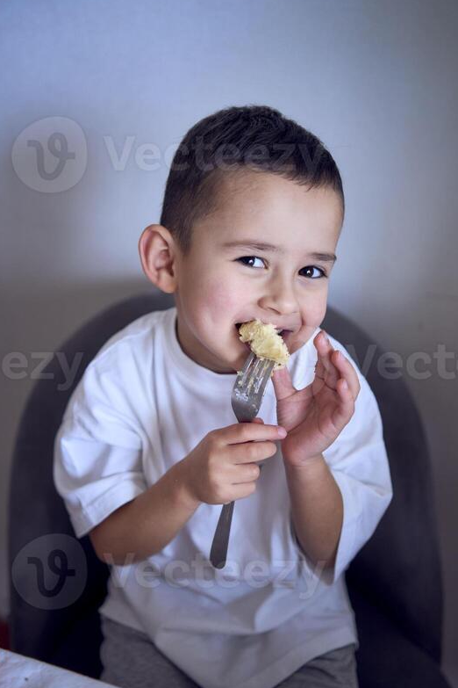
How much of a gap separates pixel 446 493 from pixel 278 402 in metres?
0.42

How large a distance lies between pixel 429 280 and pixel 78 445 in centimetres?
53

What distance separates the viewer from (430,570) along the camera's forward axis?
3.17ft

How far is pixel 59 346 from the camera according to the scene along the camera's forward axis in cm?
122

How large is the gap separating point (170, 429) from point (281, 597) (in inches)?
10.9

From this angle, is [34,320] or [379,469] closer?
[379,469]

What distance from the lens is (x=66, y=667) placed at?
3.16 feet

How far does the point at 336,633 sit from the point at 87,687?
0.39 m

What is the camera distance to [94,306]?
117cm

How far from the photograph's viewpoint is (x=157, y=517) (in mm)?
824

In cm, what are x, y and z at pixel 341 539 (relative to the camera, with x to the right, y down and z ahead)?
(14, 25, 82)

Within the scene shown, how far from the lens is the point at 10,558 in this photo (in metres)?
1.02

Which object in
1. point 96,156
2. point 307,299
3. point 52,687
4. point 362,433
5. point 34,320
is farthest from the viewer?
point 34,320

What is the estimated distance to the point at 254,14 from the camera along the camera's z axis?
0.86m

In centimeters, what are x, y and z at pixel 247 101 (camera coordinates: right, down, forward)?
(2, -32, 88)

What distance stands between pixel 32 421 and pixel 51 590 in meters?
0.27

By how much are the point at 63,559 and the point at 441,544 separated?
24.1 inches

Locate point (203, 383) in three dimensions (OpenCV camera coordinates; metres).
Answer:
(-0.03, 0.05, 0.89)

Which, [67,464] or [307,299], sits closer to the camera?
[307,299]

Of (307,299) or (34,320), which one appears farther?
(34,320)

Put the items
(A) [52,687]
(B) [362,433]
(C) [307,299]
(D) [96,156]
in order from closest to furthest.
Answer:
(A) [52,687]
(C) [307,299]
(B) [362,433]
(D) [96,156]

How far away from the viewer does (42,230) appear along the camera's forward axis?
1.15 metres

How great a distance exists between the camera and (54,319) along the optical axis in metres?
1.24
